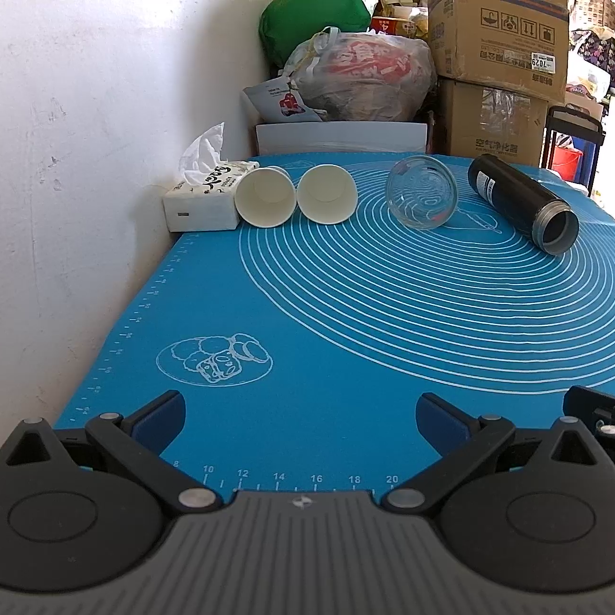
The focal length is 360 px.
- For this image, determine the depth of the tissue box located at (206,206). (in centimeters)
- about 39 cm
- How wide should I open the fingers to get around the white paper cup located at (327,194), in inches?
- about 3 in
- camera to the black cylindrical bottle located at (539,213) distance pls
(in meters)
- about 0.31 m
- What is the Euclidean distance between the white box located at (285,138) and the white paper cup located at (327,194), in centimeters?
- about 39 cm
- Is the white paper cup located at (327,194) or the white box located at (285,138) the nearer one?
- the white paper cup
